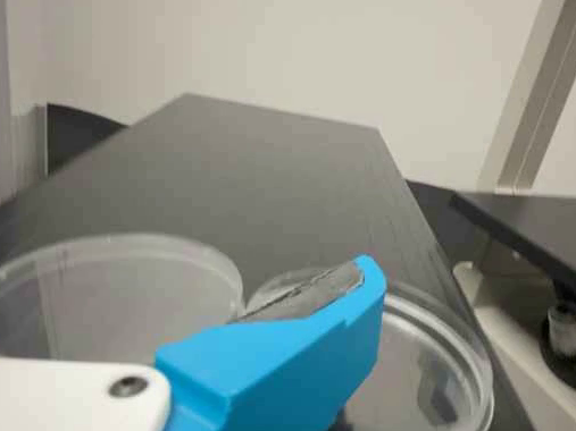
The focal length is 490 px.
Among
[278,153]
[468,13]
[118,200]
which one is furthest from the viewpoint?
[468,13]

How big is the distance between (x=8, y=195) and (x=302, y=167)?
0.208 metres

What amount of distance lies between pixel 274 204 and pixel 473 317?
0.145 meters

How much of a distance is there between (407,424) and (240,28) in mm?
762

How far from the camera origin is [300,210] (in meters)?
0.324

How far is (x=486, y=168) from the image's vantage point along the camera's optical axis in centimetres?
39.7

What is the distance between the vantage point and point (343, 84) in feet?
2.674

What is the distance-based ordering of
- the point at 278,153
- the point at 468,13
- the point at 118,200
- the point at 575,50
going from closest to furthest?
1. the point at 118,200
2. the point at 575,50
3. the point at 278,153
4. the point at 468,13

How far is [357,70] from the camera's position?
80.4 cm

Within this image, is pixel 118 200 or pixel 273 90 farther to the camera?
pixel 273 90

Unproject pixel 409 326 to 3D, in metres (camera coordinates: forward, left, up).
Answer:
(0.218, -0.054, -0.049)

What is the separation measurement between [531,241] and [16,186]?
1.049ft

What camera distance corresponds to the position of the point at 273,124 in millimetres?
530

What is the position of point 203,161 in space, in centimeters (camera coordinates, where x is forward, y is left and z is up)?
(37.9, 6.4, 4.1)

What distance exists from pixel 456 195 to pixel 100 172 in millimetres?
235

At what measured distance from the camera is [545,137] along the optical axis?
0.380 metres

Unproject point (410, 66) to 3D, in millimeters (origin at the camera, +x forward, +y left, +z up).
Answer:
(793, -199, 243)

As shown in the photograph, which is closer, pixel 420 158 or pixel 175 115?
pixel 175 115

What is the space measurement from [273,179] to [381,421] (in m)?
0.229

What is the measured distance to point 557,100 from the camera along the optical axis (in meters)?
0.367

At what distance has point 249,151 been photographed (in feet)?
1.388

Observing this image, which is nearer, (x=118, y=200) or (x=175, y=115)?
(x=118, y=200)

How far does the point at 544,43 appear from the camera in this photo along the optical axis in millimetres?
347
